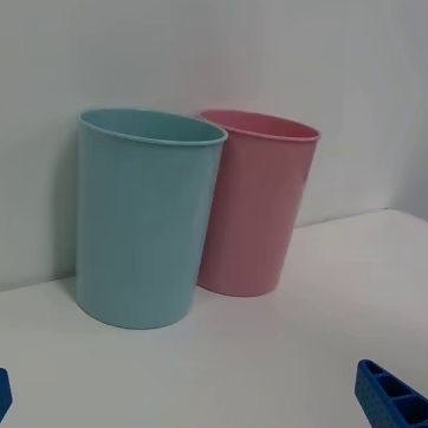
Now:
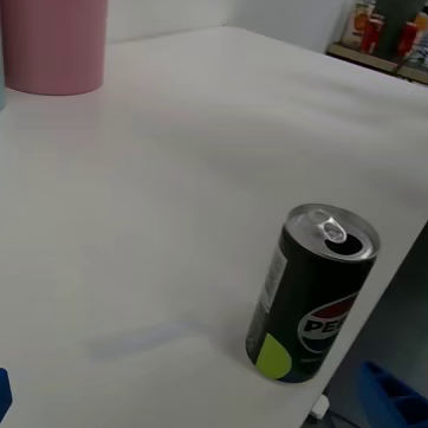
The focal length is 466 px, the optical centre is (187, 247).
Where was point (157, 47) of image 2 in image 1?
[325, 237]
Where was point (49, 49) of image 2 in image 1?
[239, 258]
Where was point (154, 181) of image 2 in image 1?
[346, 427]
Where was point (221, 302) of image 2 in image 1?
out of view
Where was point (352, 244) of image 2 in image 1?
out of view
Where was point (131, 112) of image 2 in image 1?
[310, 323]
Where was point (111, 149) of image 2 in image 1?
[297, 374]
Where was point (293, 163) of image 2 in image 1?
out of view
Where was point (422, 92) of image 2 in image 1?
out of view
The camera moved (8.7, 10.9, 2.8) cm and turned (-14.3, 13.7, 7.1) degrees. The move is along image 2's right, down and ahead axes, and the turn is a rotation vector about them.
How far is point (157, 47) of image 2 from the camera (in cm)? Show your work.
Match in image 1: (325, 237)
Lens distortion: small
Corrected for the turn = (325, 237) rotated by (14.3, -13.7, -7.1) degrees = (203, 110)
Shift in y = 110 - 47 = 63 px
Pixels from centre = 110 - 247 = -137 px
Depth = (focal length × move down - pixels from centre × move ahead) / shift = (466 × 10.9 - (-137) × 2.8) / 63 = (5079.4 - (-383.6)) / 63 = 5463 / 63 = 86.7 cm
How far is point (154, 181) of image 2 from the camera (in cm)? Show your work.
Match in image 1: (346, 427)
Lens distortion: small
Corrected for the turn = (346, 427) rotated by (14.3, -13.7, -7.1) degrees = (235, 285)
Shift in y = 285 - 181 = 104 px
Pixels from centre = 285 - 247 = 38 px
Depth = (focal length × move down - pixels from centre × move ahead) / shift = (466 × 10.9 - 38 × 2.8) / 104 = (5079.4 - 106.4) / 104 = 4973 / 104 = 47.8 cm
